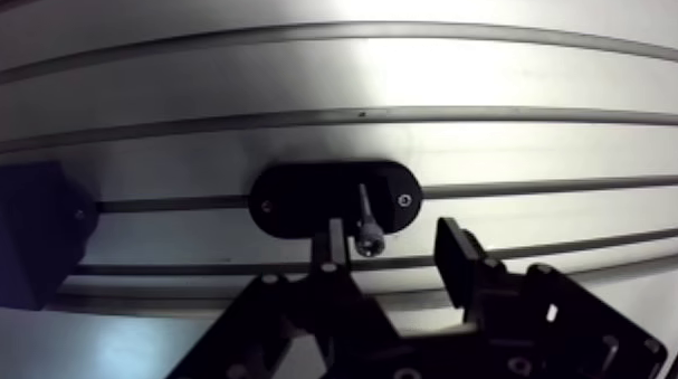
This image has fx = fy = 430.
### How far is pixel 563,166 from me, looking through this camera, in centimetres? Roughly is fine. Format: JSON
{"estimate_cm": 26}

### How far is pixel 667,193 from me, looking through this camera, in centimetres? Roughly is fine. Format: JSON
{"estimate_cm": 28}

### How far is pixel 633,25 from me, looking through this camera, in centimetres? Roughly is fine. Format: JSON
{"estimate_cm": 23}

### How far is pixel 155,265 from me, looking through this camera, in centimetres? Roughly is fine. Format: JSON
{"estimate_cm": 28}

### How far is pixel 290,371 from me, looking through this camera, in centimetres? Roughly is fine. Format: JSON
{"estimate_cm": 30}

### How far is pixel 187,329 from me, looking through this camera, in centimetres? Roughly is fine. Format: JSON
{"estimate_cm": 28}

